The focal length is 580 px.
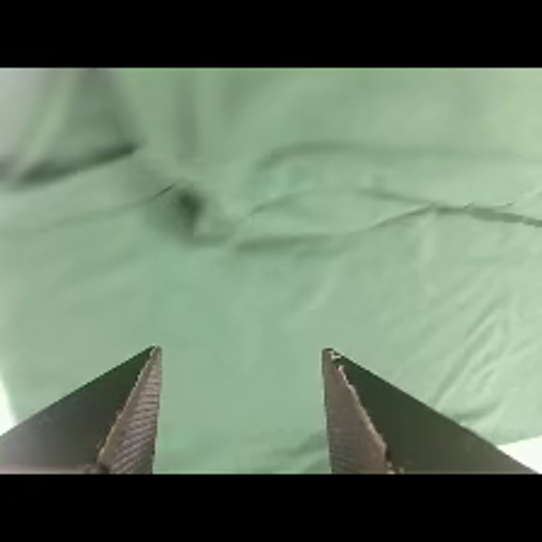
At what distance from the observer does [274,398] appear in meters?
0.336

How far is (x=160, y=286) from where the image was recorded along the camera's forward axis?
0.876ft

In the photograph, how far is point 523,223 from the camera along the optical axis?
384 mm

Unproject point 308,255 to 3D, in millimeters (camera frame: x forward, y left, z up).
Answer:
(303, -29, 13)

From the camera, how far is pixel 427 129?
30.5cm

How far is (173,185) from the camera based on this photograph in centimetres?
24.8

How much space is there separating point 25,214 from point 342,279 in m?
0.172

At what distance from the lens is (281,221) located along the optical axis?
0.285 meters

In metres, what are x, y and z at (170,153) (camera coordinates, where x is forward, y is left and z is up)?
(0.241, 0.034, 0.053)

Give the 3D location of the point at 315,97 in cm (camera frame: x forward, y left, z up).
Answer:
(26.4, -2.9, 8.3)

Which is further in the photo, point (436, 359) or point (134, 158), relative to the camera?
point (436, 359)

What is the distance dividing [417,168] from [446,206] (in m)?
0.039

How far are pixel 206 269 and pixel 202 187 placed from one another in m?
0.041

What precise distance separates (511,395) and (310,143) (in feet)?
1.038

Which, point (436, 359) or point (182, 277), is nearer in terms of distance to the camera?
point (182, 277)

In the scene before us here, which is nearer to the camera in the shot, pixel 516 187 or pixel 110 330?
pixel 110 330

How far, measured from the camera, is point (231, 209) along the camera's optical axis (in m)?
0.268

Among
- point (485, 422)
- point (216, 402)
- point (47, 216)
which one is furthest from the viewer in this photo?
point (485, 422)

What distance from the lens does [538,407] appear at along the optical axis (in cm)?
50.8

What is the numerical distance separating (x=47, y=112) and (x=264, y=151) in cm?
9.6

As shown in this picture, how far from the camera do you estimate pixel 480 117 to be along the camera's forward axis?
0.321m

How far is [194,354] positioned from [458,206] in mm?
179

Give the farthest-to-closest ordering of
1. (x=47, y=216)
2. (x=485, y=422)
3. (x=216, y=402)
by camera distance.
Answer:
(x=485, y=422), (x=216, y=402), (x=47, y=216)
